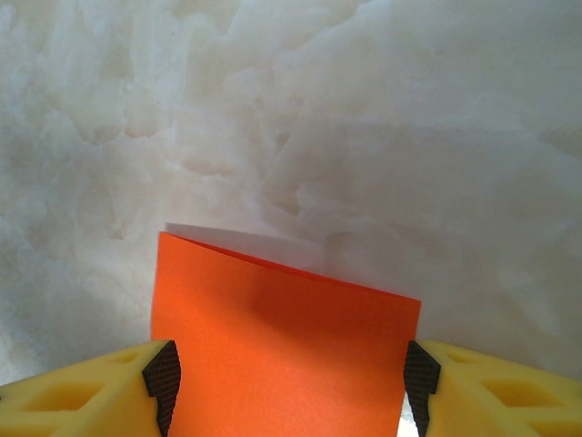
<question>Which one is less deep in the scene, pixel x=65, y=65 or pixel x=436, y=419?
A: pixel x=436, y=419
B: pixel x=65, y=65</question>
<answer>A</answer>
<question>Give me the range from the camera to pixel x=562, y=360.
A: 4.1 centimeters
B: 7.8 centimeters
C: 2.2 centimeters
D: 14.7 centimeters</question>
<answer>B</answer>
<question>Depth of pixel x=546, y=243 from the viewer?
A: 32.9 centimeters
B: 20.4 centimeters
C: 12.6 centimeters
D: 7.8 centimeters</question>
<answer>D</answer>
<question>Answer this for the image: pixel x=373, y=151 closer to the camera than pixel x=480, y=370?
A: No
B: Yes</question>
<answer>A</answer>
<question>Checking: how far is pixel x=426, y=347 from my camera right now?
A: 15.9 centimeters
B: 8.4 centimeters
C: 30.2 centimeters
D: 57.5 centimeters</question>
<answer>B</answer>
